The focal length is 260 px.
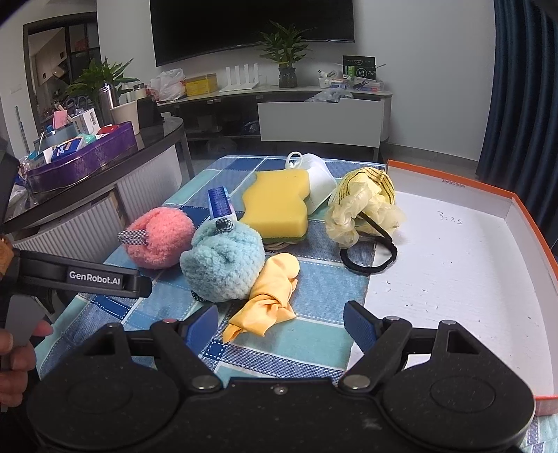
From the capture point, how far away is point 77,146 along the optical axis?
369 mm

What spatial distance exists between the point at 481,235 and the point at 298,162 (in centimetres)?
28.8

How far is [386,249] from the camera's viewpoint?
273 millimetres

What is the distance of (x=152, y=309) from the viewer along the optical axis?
0.231 meters

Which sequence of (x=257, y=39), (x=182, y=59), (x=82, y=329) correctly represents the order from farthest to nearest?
(x=182, y=59) → (x=257, y=39) → (x=82, y=329)

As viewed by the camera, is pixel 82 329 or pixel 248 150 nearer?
pixel 82 329

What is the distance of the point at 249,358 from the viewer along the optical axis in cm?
19.0

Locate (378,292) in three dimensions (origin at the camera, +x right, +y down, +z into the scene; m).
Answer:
(0.091, 0.045, 0.229)

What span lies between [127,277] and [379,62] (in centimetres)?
167.8

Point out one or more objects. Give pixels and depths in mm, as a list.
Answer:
- orange-rimmed box (450, 219): 311 mm

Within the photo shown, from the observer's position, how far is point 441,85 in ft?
3.763

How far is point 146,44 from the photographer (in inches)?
54.22

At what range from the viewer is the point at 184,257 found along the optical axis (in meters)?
0.207

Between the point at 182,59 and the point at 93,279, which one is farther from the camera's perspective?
the point at 182,59

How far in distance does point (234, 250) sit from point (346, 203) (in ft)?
0.379

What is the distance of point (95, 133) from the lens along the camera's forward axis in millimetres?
499

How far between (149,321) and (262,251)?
12.8 centimetres

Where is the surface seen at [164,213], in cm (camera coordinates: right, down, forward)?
(-12.2, -3.3, 25.4)
